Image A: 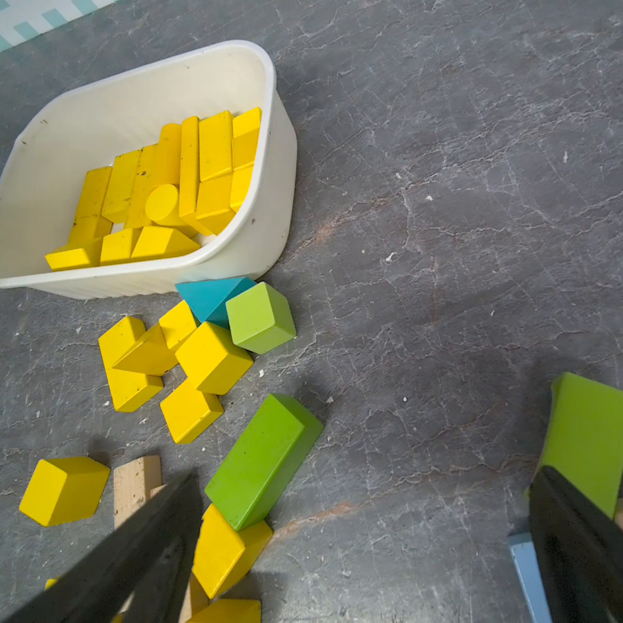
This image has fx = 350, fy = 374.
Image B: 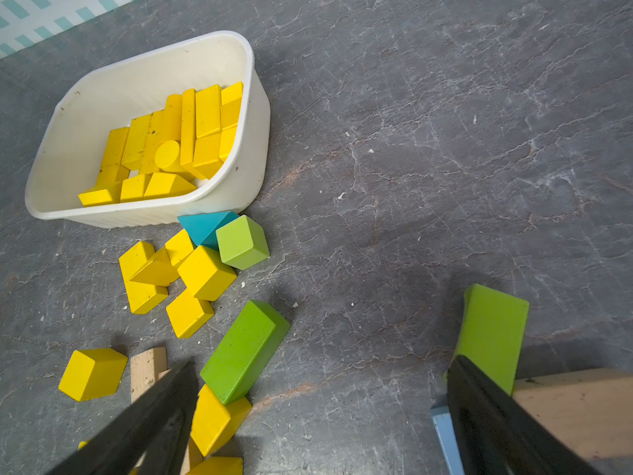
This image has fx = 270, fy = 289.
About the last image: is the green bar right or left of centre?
right
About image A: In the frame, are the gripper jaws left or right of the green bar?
left
